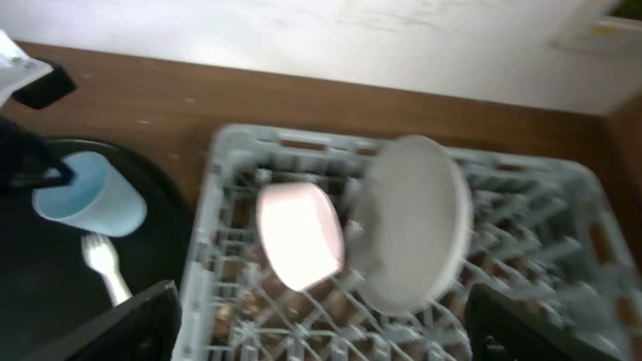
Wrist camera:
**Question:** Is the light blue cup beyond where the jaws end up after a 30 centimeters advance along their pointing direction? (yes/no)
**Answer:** No

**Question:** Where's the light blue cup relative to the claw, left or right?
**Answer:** Left

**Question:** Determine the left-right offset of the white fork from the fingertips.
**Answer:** Left: 25.9 centimeters

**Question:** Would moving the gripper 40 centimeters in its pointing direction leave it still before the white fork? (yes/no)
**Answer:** No

